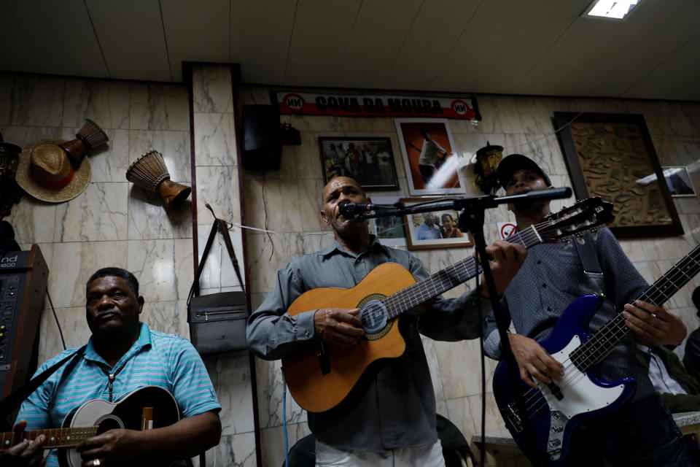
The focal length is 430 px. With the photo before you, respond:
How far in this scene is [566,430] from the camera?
1700 mm

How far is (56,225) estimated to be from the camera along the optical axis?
122 inches

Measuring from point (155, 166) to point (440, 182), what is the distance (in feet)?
7.80

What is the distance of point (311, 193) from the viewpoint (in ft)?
11.8

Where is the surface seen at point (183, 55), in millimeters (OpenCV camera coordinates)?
(-1350, -1439, 3479)

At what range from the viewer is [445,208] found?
54.3 inches

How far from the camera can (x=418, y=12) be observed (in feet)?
11.0

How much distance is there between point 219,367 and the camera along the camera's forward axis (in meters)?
2.81

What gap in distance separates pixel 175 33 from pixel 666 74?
476 cm

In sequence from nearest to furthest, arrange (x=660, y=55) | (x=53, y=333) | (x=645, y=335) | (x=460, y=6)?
(x=645, y=335), (x=53, y=333), (x=460, y=6), (x=660, y=55)

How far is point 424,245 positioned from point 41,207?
2.92 m

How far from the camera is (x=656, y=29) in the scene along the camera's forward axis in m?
3.82

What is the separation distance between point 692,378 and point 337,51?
3.79 meters

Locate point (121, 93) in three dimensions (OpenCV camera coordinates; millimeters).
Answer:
(-1911, -1167, 3588)

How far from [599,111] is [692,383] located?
2.88 metres

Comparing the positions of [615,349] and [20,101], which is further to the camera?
[20,101]

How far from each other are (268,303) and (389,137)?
94.4 inches

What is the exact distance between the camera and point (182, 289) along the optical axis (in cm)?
313

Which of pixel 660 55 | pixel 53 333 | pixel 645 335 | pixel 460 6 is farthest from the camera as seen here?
pixel 660 55

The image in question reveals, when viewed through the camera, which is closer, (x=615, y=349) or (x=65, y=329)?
(x=615, y=349)

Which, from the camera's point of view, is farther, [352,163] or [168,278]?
[352,163]

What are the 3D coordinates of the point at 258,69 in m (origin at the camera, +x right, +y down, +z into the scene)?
(-0.79, -1.42, 3.72)

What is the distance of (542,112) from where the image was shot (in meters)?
4.49
